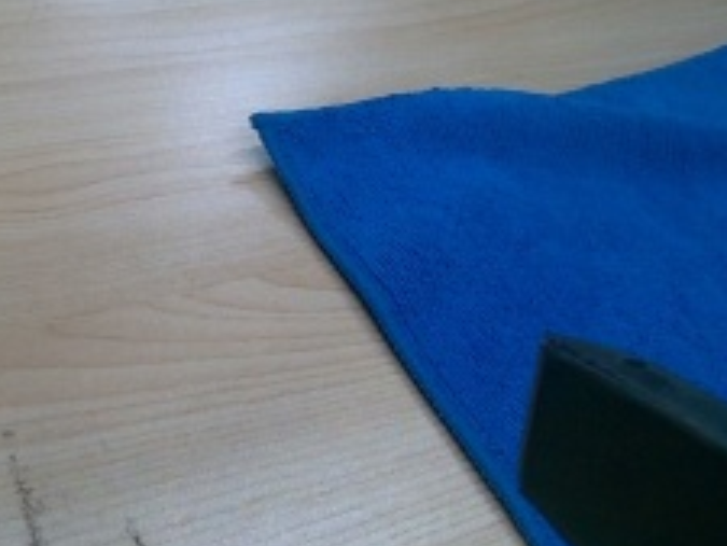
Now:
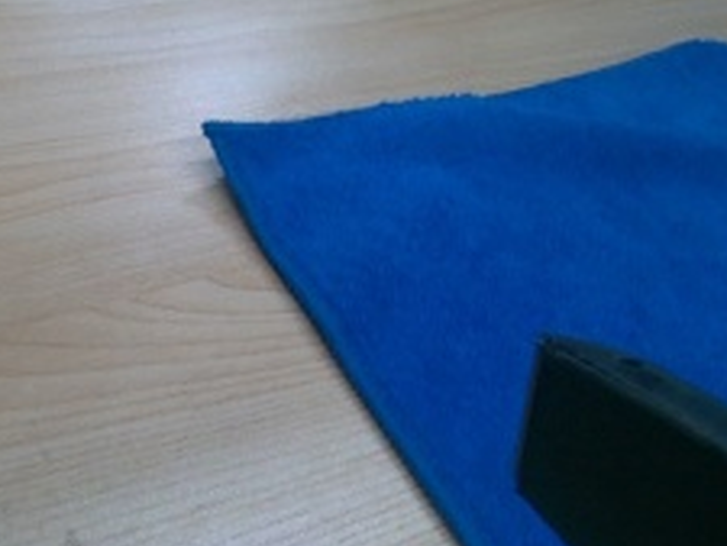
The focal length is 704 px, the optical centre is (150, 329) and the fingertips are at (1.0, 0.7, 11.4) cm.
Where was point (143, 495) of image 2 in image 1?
[200, 486]
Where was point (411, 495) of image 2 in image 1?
[468, 492]
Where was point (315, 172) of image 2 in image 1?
[364, 160]
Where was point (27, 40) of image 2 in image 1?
[78, 40]
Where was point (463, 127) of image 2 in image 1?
[514, 119]
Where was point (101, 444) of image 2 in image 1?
[158, 435]
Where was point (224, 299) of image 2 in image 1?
[275, 297]
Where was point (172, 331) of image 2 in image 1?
[225, 327]
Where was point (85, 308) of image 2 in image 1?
[139, 303]
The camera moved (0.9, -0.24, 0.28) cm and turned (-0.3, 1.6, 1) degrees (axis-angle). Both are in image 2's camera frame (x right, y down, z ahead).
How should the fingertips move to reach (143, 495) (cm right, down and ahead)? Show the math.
In image 1: (200, 486)
Lens distortion: small
Without the rotation = (200, 486) rotated by (0.3, -1.6, -1) degrees = (183, 481)
Parallax in x = 183 - 143 = 40 px
Pixels from centre = 183 - 150 = 33 px
Depth = (focal length * move right - pixels from centre * move ahead) / parallax = (704 * 0.9 - 33 * 0.28) / 40 = (633.6 - 9.24) / 40 = 624.36 / 40 = 15.6 cm
Right of the camera = (x - centre x) * depth / focal length = (143 - 150) * 15.6 / 704 = -0.2 cm
Down from the camera = (y - centre y) * depth / focal length = (495 - 329) * 15.6 / 704 = 3.7 cm
From the fingertips = (right, down, depth) - fingertips = (-0.2, 3.7, 15.6) - (1.0, 0.7, 11.4) = (-1.2, 3.0, 4.2) cm
Is that point where the fingertips would close? no
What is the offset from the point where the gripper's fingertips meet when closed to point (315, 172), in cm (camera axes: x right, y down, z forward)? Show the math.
In image 1: (364, 160)
Lens distortion: small
Without the rotation = (364, 160) rotated by (0.3, -1.6, -1) degrees = (340, 154)
Parallax in x = 340 - 315 = 25 px
Pixels from centre = 340 - 150 = 190 px
Depth = (focal length * move right - pixels from centre * move ahead) / parallax = (704 * 0.9 - 190 * 0.28) / 25 = (633.6 - 53.2) / 25 = 580.4 / 25 = 23.2 cm
Right of the camera = (x - centre x) * depth / focal length = (315 - 150) * 23.2 / 704 = 5.4 cm
Down from the camera = (y - centre y) * depth / focal length = (172 - 329) * 23.2 / 704 = -5.2 cm
From the fingertips = (right, down, depth) - fingertips = (5.4, -5.2, 23.2) - (1.0, 0.7, 11.4) = (4.4, -5.9, 11.8) cm
Is that point where the fingertips would close? no
